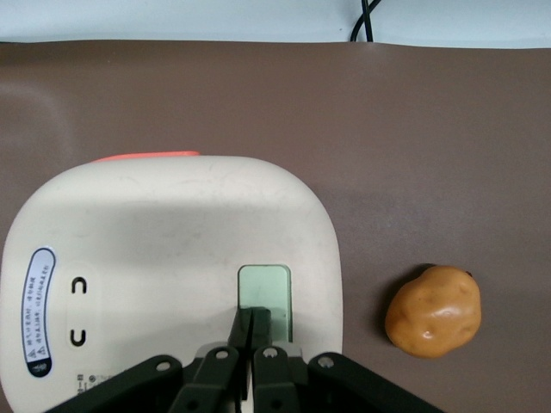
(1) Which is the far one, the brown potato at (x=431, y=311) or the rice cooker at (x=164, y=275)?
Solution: brown potato
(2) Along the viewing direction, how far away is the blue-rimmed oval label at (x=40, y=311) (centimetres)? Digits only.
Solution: 16.6
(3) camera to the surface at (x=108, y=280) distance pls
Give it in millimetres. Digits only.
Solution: 164
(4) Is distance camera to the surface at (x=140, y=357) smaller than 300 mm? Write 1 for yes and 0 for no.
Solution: 1
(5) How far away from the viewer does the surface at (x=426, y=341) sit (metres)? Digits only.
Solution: 0.278
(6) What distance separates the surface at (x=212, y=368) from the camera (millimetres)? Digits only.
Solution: 102
